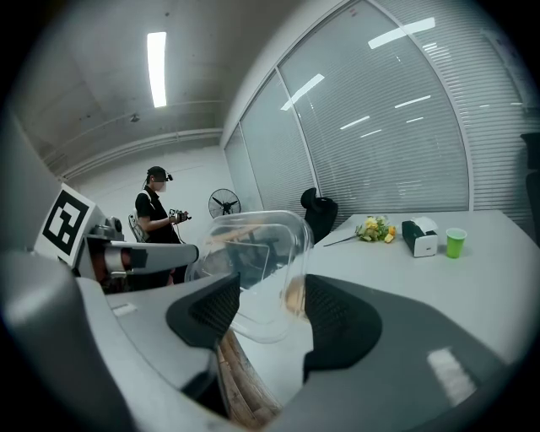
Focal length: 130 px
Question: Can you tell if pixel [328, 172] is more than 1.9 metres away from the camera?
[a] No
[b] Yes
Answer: [a] No

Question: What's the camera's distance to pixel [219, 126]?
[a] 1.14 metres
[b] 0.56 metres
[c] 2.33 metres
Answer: [c] 2.33 metres

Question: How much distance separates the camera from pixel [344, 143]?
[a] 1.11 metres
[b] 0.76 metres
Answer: [b] 0.76 metres

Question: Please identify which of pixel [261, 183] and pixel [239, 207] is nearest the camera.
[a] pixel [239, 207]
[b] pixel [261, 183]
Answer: [b] pixel [261, 183]

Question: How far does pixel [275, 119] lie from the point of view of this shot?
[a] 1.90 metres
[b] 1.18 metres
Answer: [b] 1.18 metres

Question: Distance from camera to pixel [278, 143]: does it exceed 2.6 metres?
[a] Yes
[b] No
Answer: [b] No

